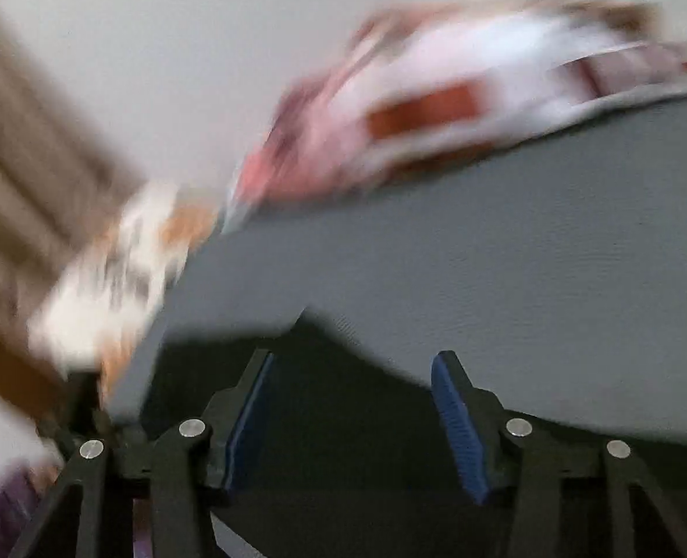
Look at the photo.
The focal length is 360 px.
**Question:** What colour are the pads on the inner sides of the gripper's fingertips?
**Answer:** Blue

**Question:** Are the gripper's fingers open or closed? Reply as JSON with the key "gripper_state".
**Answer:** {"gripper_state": "open"}

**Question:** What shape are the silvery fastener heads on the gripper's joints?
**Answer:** The silvery fastener heads are round.

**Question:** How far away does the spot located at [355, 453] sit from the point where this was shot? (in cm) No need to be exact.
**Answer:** around 23 centimeters

